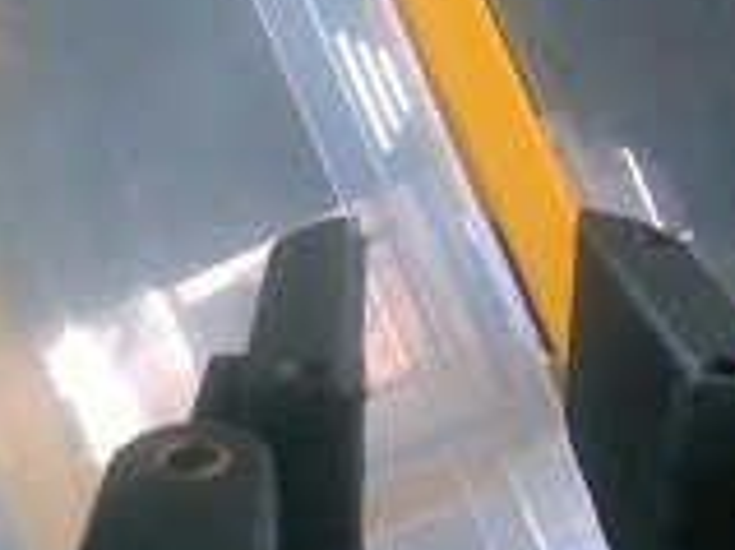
From where the picture was taken, pixel <339, 413> is about 3 inches away.
Pixel <547, 43> has a depth from the camera of 6 inches.
In this image, pixel <496, 99> is behind pixel <654, 367> by roughly 3 inches.
The camera sees pixel <298, 427> at a depth of 3 inches.
In camera coordinates, pixel <700, 492> has a depth of 3 inches.
Straight-line distance, pixel <298, 427> to pixel <612, 43>: 4 inches.
Pixel <612, 43> has a depth from the camera of 6 inches.
